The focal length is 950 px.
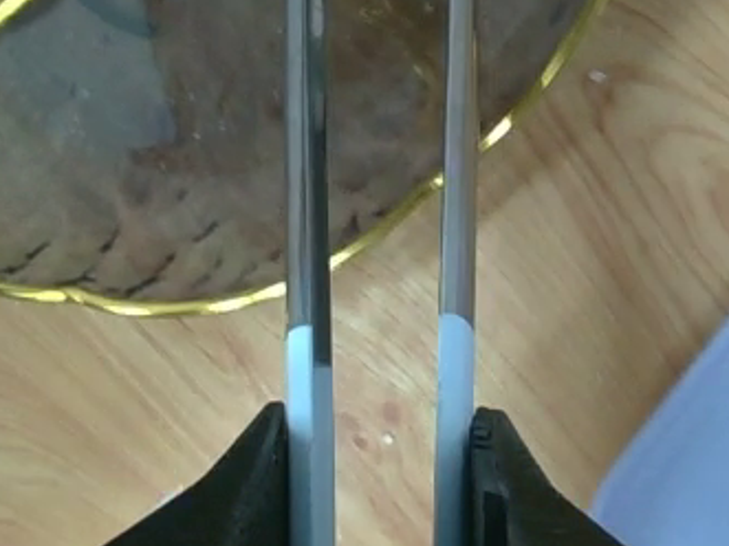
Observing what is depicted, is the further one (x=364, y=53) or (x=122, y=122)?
(x=122, y=122)

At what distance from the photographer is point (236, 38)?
24.4cm

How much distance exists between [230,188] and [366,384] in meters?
0.060

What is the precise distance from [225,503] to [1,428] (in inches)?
7.59

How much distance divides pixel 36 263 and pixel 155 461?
0.207 ft

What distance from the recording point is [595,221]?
21.8cm

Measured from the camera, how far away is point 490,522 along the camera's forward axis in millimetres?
97

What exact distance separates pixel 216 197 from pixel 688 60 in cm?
11.8

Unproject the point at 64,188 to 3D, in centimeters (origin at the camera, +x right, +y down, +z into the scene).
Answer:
(-7.8, -2.2, 25.5)

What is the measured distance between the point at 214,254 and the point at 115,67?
6.1cm

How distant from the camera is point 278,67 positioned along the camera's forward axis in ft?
0.789

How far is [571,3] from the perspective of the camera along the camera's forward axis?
0.638 feet

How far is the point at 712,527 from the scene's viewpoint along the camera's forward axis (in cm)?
20.8

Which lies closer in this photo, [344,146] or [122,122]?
[344,146]

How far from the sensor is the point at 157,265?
0.750ft

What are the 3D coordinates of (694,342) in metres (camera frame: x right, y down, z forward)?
(0.075, 0.016, 0.211)

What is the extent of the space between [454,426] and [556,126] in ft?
0.357

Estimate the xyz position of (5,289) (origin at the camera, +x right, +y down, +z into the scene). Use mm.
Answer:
(-83, 4, 225)

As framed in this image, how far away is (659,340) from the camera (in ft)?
0.702

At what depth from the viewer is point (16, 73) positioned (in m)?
0.264
